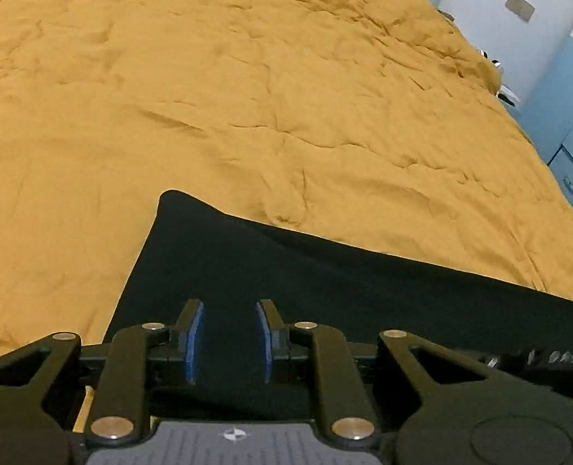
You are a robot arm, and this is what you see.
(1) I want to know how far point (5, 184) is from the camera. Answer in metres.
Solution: 0.269 m
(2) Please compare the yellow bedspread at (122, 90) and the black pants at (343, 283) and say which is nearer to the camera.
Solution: the black pants
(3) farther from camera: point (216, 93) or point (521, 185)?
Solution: point (521, 185)
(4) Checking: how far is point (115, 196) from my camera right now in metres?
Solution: 0.307 m
